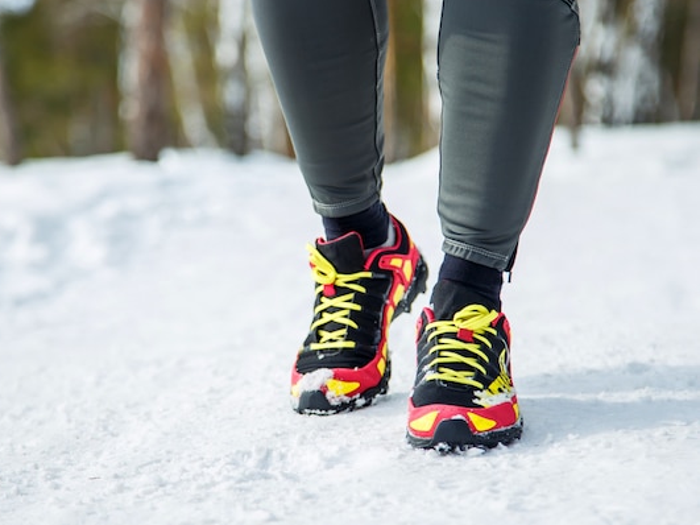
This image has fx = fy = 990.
In this image, the depth of the shoe sole at [381, 388] is roughly 98.1 centimetres.
The distance between the lens and the yellow shoelace at [334, 302] is 98.2 centimetres.
A string stretched from the spot at pixel [488, 184] to the black sock at [361, 226] would measure 17.9 centimetres.
Measured from the camera, the black sock at [361, 226] is 100.5 centimetres away.
Relative to the camera, the red and black running shoe at [353, 319] sits at a depth of 97.3 centimetres.
Looking through the camera, the spot at pixel [373, 96] is about 97.0 centimetres away.
